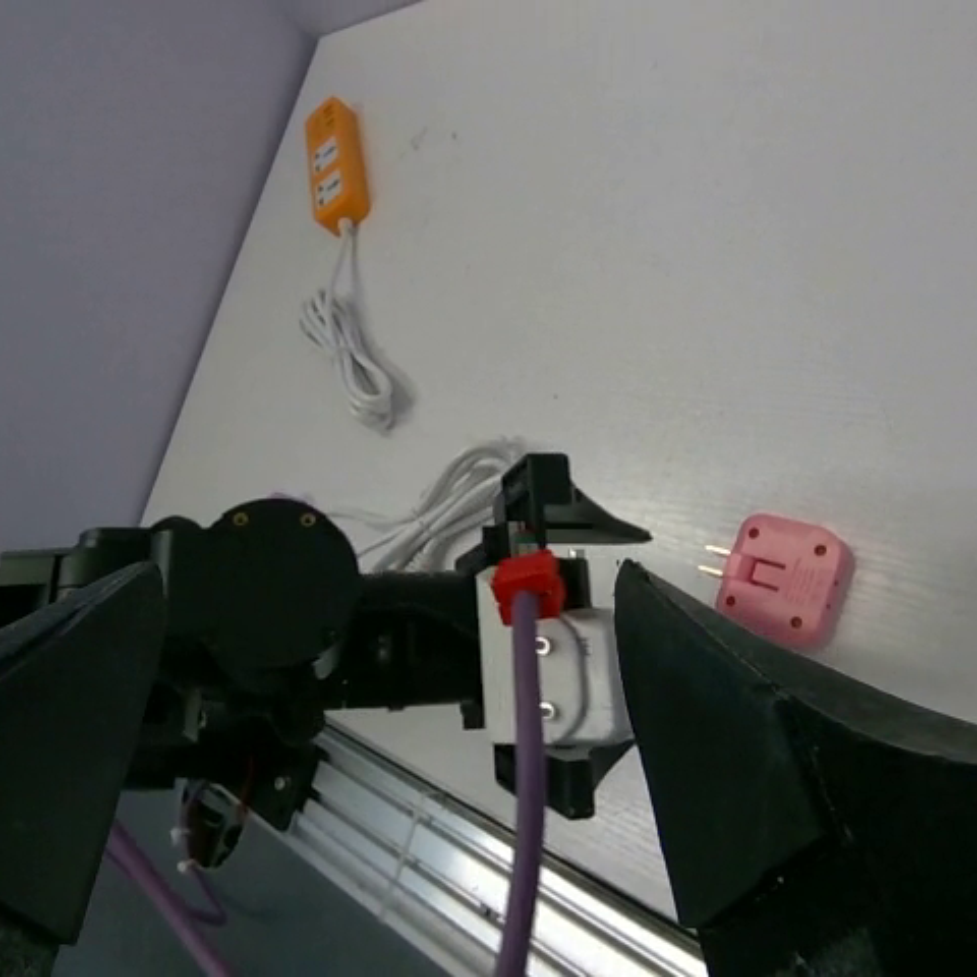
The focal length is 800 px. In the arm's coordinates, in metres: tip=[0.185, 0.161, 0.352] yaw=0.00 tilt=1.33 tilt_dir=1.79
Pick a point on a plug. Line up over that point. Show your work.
Plug: at (788, 568)
Where the gripper would land: (869, 720)
Offset right in the image ≈ -0.021 m
Offset up in the image ≈ 0.078 m
Image right, in the arm's axes = (cos(yaw), sin(yaw)) = (cos(0.00), sin(0.00)) = (1.000, 0.000)
Image up, in the arm's axes = (-sin(yaw), cos(yaw)) = (0.000, 1.000)
Move = offset right × image right + offset up × image up = -0.021 × (1.000, 0.000) + 0.078 × (0.000, 1.000) = (-0.021, 0.078) m
Target = tip + move = (0.185, 0.161) + (-0.021, 0.078) = (0.164, 0.239) m
Distance to move = √((-0.021)² + 0.078²) = 0.081 m
Lined up before moving (within 0.02 m)? 0.081 ≥ 0.02, so no
